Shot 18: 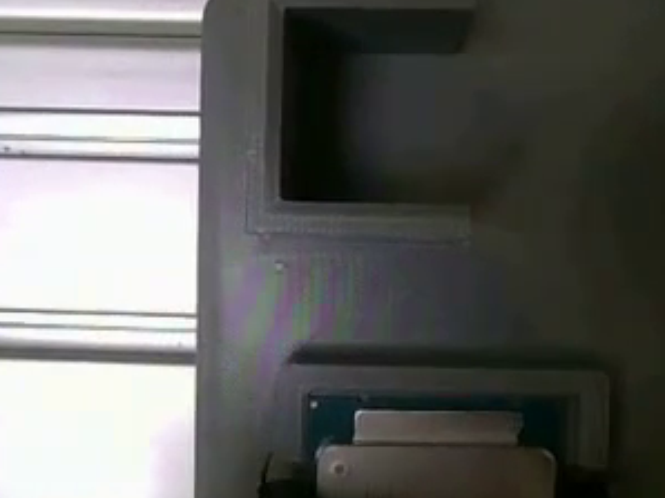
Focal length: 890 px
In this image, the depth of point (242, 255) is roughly 16.6 cm.
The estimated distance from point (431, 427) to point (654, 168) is 6.3 cm.
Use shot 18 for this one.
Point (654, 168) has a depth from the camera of 16.1 cm.
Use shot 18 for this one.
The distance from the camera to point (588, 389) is 15.4 cm.
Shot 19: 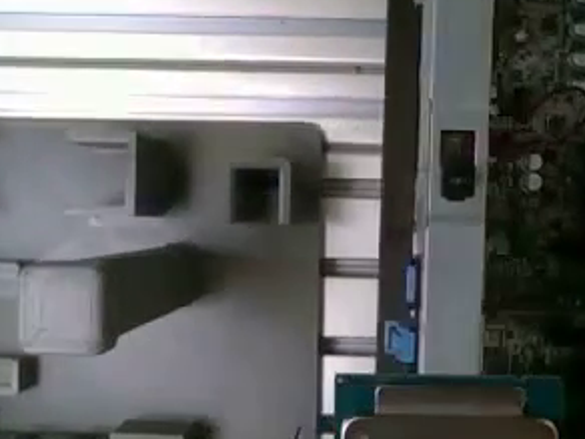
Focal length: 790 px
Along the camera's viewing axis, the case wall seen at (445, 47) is 21.8 cm out.
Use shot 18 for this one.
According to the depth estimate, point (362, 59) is 16.3 cm from the camera.
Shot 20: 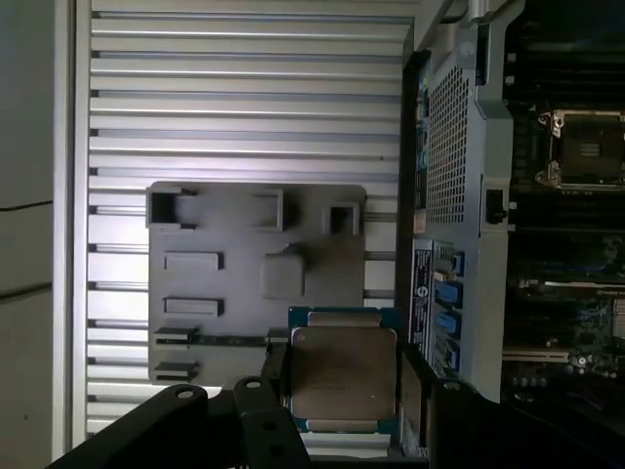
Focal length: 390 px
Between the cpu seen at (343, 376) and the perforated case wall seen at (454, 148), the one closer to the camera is the cpu.
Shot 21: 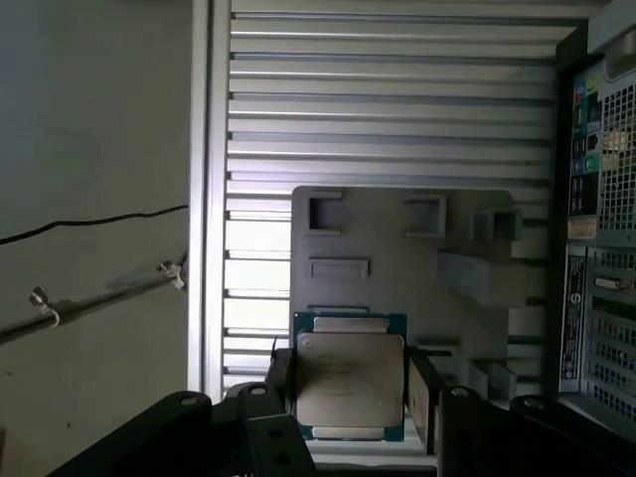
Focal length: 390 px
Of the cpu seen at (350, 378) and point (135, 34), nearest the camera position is the cpu seen at (350, 378).
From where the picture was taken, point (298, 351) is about 15.6 cm away.
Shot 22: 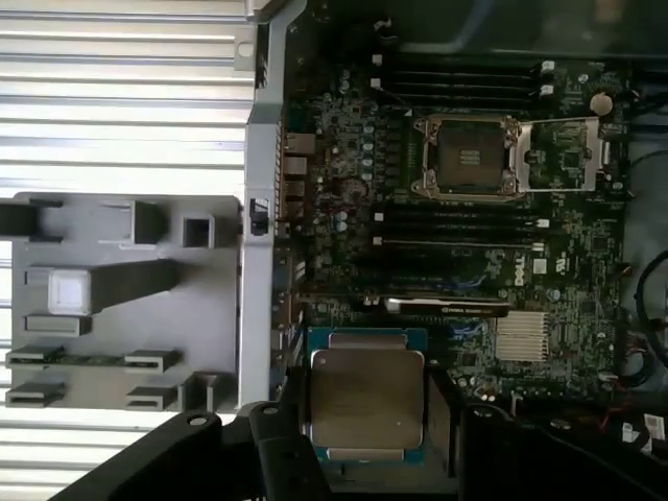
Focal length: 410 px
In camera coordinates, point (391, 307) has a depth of 30.9 cm.
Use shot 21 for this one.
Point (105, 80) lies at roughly 121.5 cm from the camera.
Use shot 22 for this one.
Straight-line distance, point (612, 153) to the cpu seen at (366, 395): 35.1 cm.
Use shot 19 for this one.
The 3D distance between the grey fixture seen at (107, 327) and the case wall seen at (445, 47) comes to 14.0 cm.
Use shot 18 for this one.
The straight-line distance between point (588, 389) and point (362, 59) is 7.2 cm.
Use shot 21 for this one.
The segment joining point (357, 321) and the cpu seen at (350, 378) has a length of 2.2 cm.
